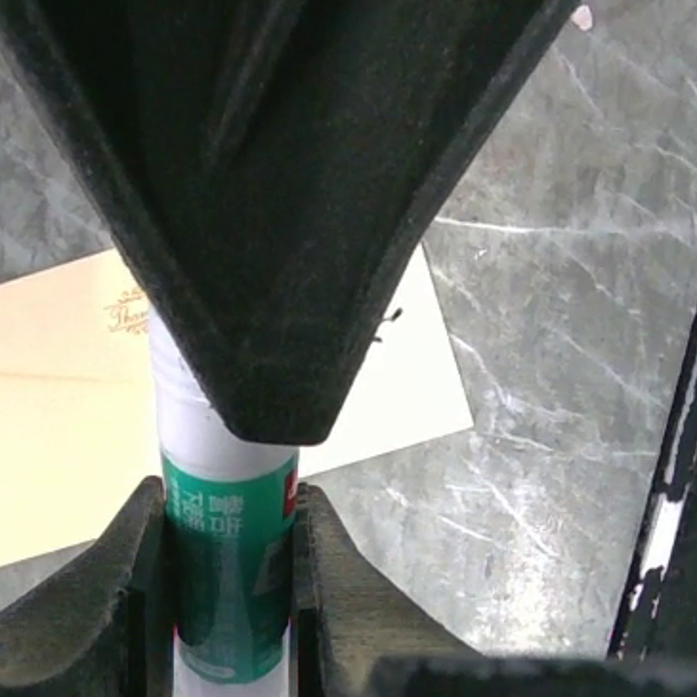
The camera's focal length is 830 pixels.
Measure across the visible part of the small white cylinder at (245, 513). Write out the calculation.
Actual span ~ 1.8 cm
Opposite edges: (168, 520), (292, 510)
Apparent span = sqrt((292 - 168)**2 + (520 - 510)**2) = 124 px
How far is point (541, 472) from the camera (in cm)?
33.0
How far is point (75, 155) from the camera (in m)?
0.074
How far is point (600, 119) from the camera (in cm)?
32.7
